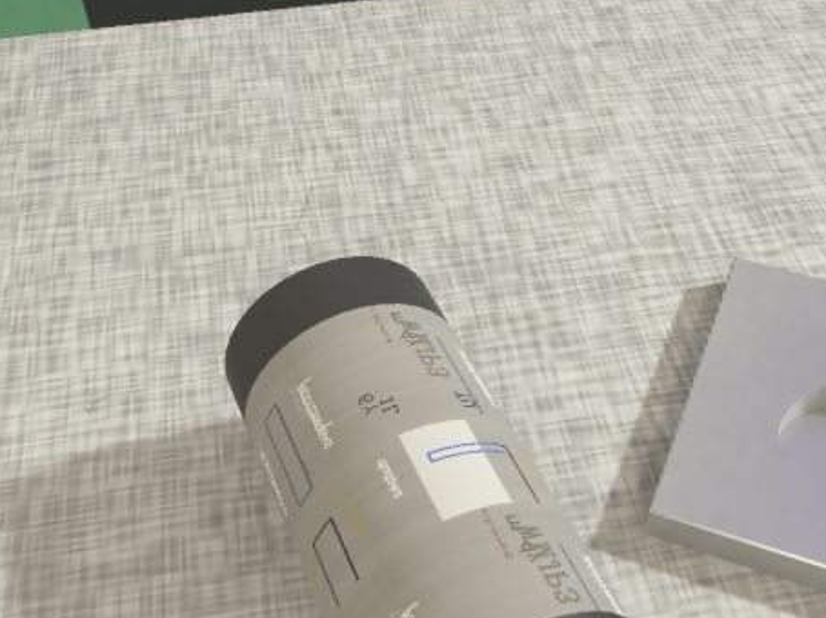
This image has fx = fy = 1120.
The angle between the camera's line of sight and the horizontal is 46 degrees.
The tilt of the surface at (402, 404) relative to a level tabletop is 3 degrees.
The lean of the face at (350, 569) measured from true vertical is 40 degrees.
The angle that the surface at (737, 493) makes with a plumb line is 90 degrees.
